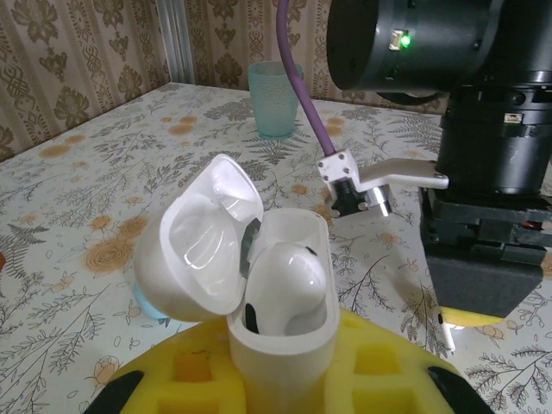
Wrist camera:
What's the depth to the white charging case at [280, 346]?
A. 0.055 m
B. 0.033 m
A. 0.055 m
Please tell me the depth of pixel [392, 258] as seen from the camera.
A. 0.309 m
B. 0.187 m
A. 0.309 m
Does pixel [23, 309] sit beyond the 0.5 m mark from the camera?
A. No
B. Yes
A. No
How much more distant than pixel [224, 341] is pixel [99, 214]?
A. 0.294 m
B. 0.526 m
A. 0.294 m
